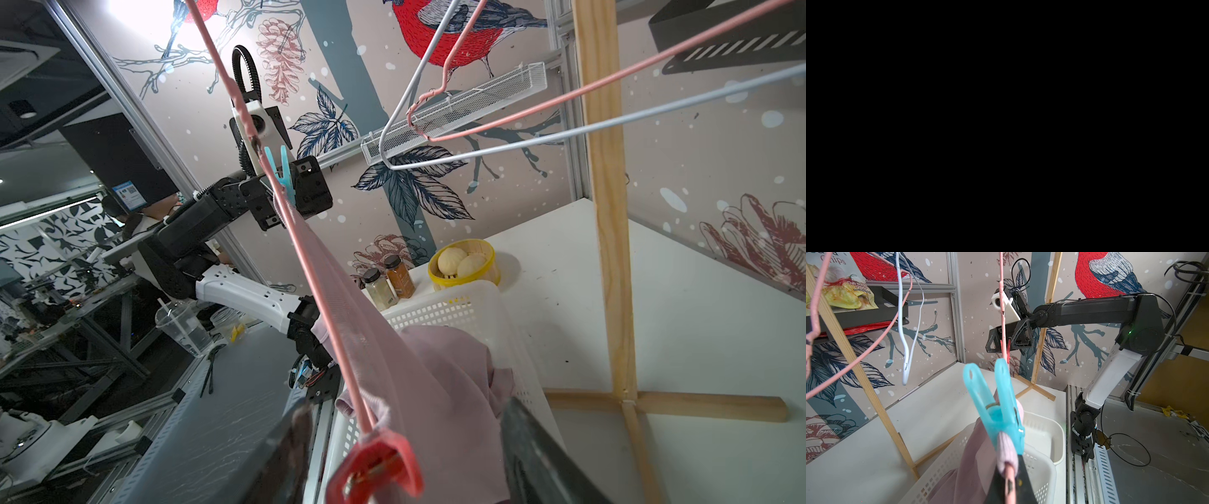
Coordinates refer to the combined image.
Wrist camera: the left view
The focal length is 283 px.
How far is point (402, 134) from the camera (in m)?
0.729
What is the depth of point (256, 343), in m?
0.860
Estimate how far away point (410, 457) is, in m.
0.074
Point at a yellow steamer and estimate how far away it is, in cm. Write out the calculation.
Pixel: (464, 264)
Opposite edges: (428, 266), (495, 260)
Apparent size = sqrt((495 - 428)^2 + (266 - 260)^2) = 67 px
Real size: about 16.9 cm
Distance from the camera = focal length * real size / apparent size = 283 * 16.9 / 67 = 71.4 cm
